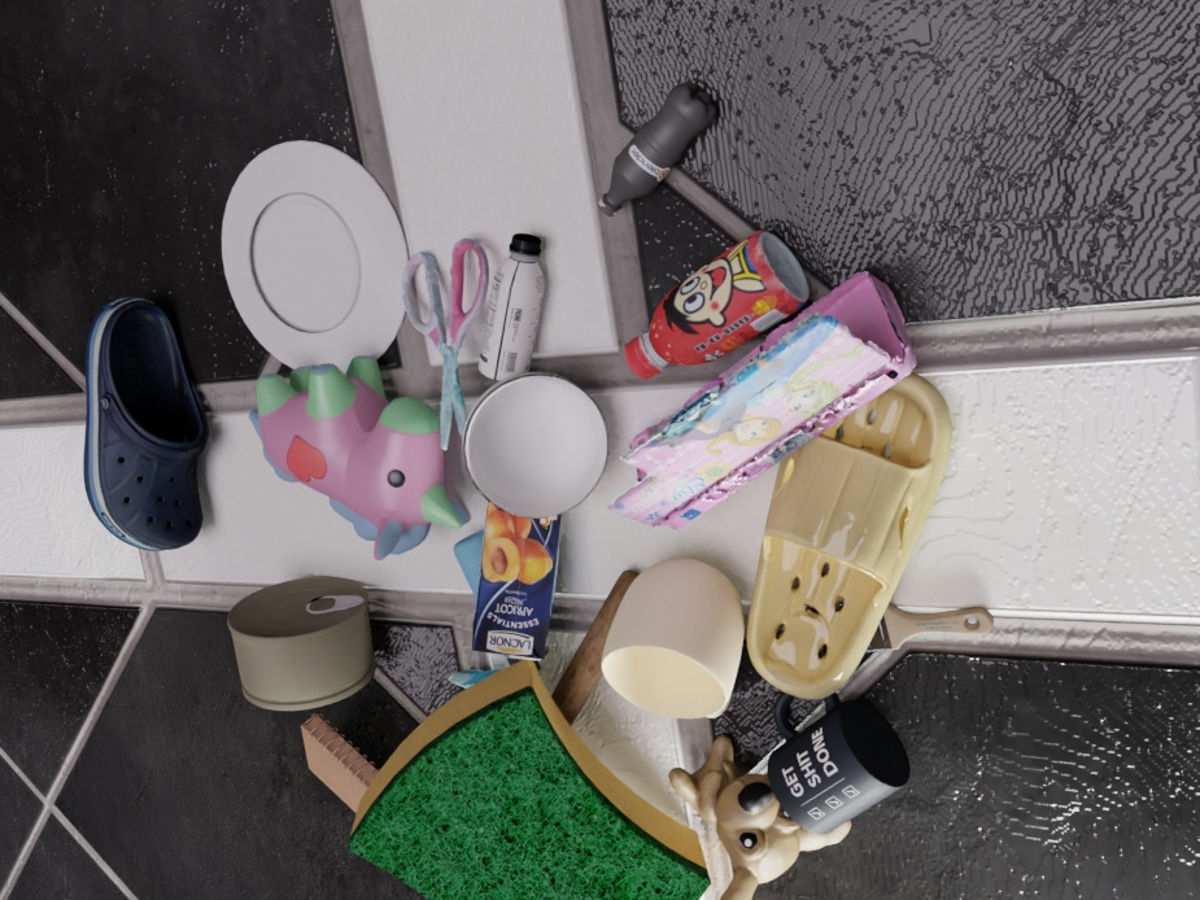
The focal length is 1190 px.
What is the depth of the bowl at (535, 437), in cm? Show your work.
Edges: (535, 373), (535, 519)
True size ≈ 11.5 cm
Size in pixels = 519 - 373 = 146 px
Depth = focal length * true size / size in pixels = 1190 * 11.5 / 146 = 93.7 cm
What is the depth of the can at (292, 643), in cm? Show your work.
Edges: (232, 643), (372, 643)
True size ≈ 12.9 cm
Size in pixels = 372 - 232 = 140 px
Depth = focal length * true size / size in pixels = 1190 * 12.9 / 140 = 109.7 cm
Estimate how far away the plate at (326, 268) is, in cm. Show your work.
Edges: (310, 141), (310, 367)
True size ≈ 19.8 cm
Size in pixels = 367 - 141 = 226 px
Depth = focal length * true size / size in pixels = 1190 * 19.8 / 226 = 104.3 cm
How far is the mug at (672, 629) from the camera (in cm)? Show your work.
Edges: (674, 558), (674, 719)
True size ≈ 12.3 cm
Size in pixels = 719 - 558 = 161 px
Depth = focal length * true size / size in pixels = 1190 * 12.3 / 161 = 90.9 cm
